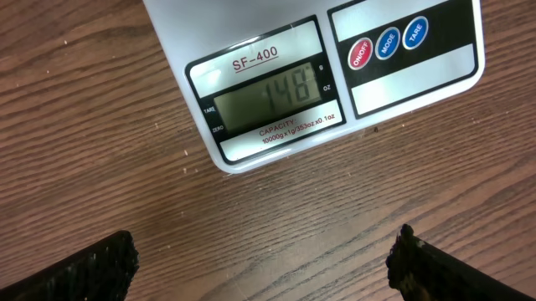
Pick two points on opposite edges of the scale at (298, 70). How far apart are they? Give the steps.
Physical span ≈ 15.2 cm
Opposite edges: (179, 86), (471, 86)
Span in pixels = 471 - 179 = 292 px
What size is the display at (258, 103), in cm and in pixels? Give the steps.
Physical span ≈ 5.1 cm
Opposite edges: (222, 117), (316, 82)
Span in pixels = √((316 - 222)² + (117 - 82)²) = 100 px
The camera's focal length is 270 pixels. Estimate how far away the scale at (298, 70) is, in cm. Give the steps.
Distance from the camera = focal length · physical span / span in pixels = 270 · 15.2 / 292 = 14.1 cm
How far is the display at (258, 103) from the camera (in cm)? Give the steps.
Distance from the camera = focal length · physical span / span in pixels = 270 · 5.1 / 100 = 13.8 cm
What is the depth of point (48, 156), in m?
0.158
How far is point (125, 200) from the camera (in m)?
0.164
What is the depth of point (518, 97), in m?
0.160
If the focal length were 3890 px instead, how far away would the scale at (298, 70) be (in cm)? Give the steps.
Distance from the camera = focal length · physical span / span in pixels = 3890 · 15.2 / 292 = 202.5 cm
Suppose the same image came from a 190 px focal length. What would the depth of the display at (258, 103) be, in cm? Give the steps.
Distance from the camera = focal length · physical span / span in pixels = 190 · 5.1 / 100 = 9.7 cm
